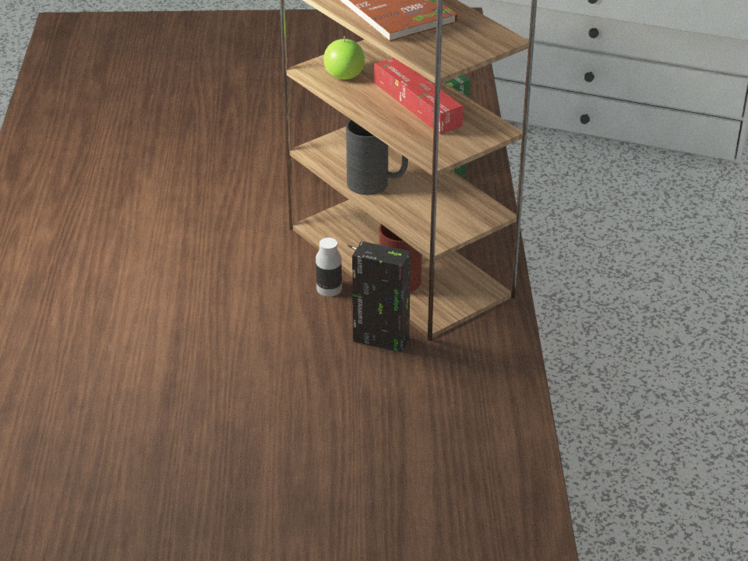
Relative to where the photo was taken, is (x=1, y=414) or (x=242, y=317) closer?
(x=1, y=414)

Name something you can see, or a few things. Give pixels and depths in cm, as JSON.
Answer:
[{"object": "box", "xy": [417, 94], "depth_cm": 232.5}]

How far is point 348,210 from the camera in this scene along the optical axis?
8.835 feet

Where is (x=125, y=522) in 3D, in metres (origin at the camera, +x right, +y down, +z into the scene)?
(-0.353, 0.343, 2.102)

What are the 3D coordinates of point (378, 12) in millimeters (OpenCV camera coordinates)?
(7, -407, 2253)

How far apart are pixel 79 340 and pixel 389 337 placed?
0.506 meters

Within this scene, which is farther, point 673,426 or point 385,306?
point 673,426

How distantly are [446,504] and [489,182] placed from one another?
2.732 ft

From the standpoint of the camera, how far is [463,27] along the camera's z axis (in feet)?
7.366

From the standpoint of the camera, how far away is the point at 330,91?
2.406m

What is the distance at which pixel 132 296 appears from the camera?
2.509m

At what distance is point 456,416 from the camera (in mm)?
2275

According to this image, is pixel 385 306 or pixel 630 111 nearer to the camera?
pixel 385 306

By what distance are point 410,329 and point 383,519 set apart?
426 millimetres

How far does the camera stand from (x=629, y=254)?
12.198ft

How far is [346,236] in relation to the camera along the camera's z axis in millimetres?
2630

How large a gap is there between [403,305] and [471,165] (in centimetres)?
56.5

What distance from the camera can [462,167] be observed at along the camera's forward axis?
2.777 metres
